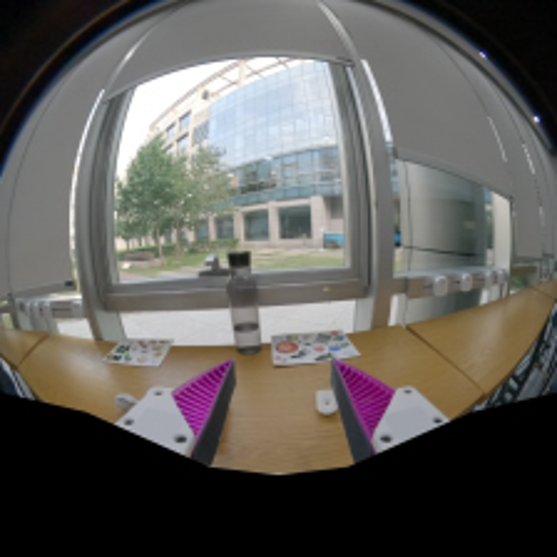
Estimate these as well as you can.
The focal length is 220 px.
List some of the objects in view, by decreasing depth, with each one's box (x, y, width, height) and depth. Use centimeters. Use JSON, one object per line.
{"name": "white plastic object", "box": [433, 276, 15, 20], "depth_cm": 63.0}
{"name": "sticker sheet", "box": [271, 331, 90, 35], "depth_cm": 53.3}
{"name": "sticker sheet", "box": [102, 338, 72, 28], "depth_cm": 50.1}
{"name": "clear water bottle", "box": [226, 251, 35, 105], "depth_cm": 48.7}
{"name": "white plastic object", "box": [316, 390, 22, 25], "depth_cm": 32.1}
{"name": "white plastic object", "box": [114, 393, 23, 17], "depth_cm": 26.7}

